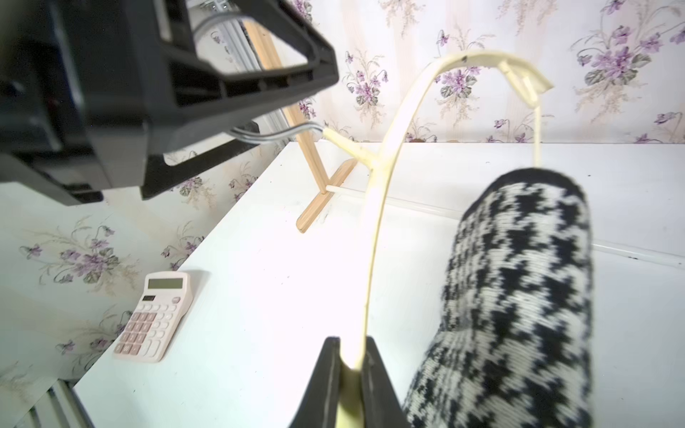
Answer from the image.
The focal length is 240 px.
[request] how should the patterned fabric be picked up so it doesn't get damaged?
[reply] gently, without snagging or pulling threads
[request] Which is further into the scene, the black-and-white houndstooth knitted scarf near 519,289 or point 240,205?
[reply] point 240,205
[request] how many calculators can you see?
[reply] there's one calculator.
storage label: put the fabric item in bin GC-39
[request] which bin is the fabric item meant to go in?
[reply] bin GC-39
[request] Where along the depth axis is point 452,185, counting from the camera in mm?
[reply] 468 mm
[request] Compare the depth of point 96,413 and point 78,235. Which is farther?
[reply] point 78,235
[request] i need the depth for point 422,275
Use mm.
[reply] 365 mm
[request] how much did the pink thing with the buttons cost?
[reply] i can't tell what it cost from a photo.
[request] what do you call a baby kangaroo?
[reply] a joey
